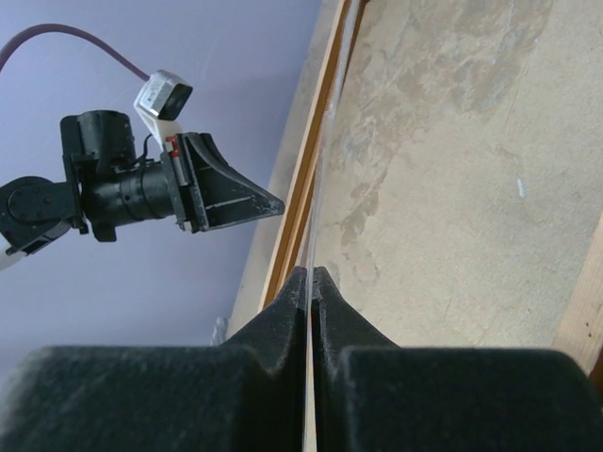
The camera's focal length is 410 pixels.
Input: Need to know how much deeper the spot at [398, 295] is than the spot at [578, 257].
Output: 100 millimeters.
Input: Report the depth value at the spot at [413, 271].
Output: 238 millimeters.
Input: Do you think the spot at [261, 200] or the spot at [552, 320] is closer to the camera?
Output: The spot at [552, 320].
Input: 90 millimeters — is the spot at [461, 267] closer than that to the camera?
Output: Nope.
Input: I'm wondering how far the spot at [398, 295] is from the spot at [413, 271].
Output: 19 millimeters.
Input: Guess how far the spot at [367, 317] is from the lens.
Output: 274 millimeters.
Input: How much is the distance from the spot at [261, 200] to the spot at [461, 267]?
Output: 259 millimeters.
